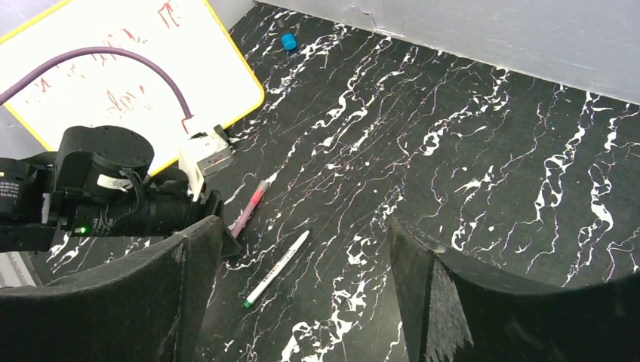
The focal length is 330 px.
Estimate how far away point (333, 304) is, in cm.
40.7
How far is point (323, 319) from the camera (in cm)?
40.1
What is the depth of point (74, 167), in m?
0.28
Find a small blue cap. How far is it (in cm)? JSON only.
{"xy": [287, 39], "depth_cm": 66.7}
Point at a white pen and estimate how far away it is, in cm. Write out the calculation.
Location: (281, 264)
Endpoints: (245, 306), (309, 231)
Span in the image = √((309 - 245)² + (306 - 231)²) = 99 px
Real span ≈ 13.0 cm
Distance = focal length × real span / span in the image = 330 × 13.0 / 99 = 43.3 cm
